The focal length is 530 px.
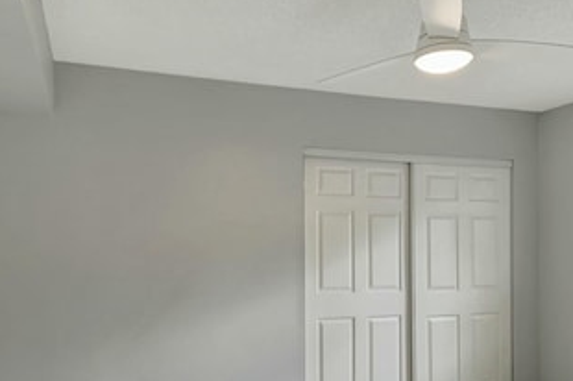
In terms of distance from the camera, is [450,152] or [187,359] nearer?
[187,359]

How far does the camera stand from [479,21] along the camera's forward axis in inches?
114

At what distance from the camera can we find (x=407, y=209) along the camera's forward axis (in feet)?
14.1

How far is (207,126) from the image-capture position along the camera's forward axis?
148 inches

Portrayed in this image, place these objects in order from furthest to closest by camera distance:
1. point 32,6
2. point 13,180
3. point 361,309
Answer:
point 361,309, point 13,180, point 32,6

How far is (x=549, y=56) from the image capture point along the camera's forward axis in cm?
336

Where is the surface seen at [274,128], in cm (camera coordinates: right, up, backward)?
(-9, 42, -394)

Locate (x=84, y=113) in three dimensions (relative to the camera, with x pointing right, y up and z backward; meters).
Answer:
(-1.30, 0.47, -3.50)

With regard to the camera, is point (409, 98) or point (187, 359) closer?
point (187, 359)

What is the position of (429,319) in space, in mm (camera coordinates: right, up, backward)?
(1150, -1045, -4192)

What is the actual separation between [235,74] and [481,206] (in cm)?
230

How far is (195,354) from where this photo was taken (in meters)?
3.51

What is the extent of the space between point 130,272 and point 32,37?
5.35 feet

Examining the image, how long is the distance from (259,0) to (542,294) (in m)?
3.44

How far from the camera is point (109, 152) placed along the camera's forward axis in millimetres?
3519

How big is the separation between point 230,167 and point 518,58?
1.94 m

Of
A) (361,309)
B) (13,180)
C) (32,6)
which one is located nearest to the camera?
(32,6)

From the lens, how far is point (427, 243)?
428 centimetres

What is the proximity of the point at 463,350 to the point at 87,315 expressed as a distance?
2.93 metres

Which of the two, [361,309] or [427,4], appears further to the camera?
[361,309]

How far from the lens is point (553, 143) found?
4.54 m

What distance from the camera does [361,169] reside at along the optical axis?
13.7 ft

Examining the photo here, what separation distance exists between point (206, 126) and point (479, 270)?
251 centimetres
